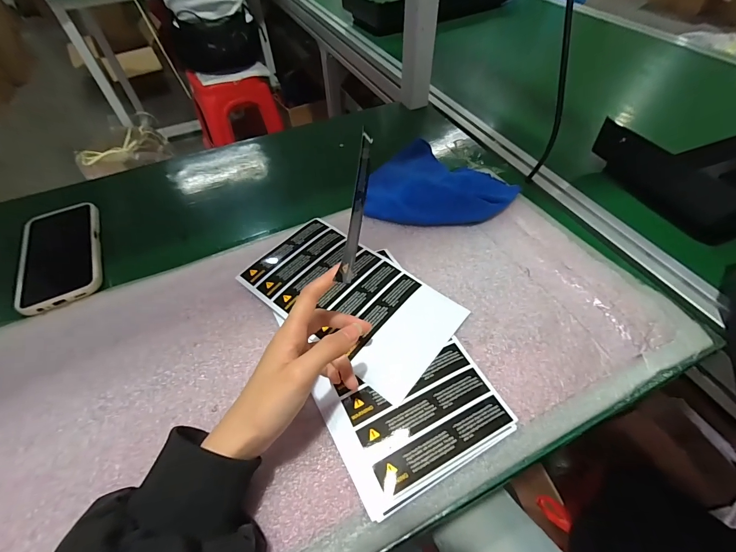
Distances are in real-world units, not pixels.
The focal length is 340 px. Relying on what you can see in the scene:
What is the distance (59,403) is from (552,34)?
146.1 cm

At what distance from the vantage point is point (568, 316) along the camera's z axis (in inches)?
13.53

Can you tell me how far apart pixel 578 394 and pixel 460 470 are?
128 mm

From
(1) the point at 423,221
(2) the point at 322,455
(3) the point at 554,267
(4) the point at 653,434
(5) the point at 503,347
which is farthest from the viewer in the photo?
(4) the point at 653,434

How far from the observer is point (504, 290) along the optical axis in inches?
14.55

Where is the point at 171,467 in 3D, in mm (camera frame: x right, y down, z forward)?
(-126, 122, 216)

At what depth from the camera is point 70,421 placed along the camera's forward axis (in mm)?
287

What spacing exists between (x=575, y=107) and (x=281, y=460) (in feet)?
4.241

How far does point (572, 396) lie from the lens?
11.72 inches

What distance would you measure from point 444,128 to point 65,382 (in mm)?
620

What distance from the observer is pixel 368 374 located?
0.303m

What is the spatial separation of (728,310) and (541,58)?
1122 millimetres

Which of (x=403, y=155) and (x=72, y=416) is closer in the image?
(x=72, y=416)

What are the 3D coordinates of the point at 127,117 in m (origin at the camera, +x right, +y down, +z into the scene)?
(-1.132, -0.745, 1.594)

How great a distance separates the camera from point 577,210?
0.456m

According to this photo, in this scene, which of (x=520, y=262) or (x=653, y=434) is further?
(x=653, y=434)

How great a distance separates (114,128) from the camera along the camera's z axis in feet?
5.300

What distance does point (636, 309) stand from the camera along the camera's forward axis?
344 millimetres

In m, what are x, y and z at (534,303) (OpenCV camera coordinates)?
(0.174, 0.028, 0.355)

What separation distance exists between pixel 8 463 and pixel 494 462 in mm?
386

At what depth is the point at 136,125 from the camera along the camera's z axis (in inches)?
63.72

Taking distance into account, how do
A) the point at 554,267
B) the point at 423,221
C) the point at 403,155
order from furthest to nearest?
1. the point at 403,155
2. the point at 423,221
3. the point at 554,267

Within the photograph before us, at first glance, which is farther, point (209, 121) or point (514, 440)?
point (209, 121)
